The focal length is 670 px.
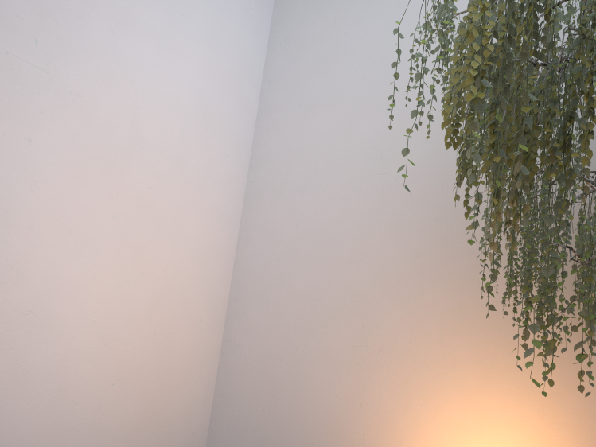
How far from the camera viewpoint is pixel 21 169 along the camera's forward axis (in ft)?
9.04

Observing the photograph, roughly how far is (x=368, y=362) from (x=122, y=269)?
3.83 feet

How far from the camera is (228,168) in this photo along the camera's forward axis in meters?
3.75

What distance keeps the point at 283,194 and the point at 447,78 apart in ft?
4.88

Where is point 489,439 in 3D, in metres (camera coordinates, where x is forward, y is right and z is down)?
(2.77, 0.84, 0.94)

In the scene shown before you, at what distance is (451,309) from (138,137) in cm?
161

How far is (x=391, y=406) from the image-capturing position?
10.0 ft

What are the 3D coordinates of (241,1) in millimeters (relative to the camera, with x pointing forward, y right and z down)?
(3889, -307, -1201)

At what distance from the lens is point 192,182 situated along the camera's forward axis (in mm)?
3516

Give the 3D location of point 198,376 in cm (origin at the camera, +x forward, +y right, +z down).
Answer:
(350, -47, 77)

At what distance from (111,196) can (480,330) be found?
5.59ft

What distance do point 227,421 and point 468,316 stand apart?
136 cm

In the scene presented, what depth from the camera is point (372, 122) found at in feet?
11.7

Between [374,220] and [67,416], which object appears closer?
[67,416]

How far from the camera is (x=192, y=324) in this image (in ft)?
11.4

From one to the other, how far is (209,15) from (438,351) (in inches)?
81.9

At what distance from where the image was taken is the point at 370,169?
348cm

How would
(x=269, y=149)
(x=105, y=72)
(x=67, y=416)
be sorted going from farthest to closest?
(x=269, y=149) → (x=105, y=72) → (x=67, y=416)

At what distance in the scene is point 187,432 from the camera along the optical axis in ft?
11.2

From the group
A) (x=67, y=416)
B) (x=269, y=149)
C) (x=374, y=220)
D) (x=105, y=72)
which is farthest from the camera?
(x=269, y=149)

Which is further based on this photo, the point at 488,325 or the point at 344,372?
the point at 344,372

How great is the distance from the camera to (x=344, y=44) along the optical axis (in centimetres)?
380

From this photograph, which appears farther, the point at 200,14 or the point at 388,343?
the point at 200,14
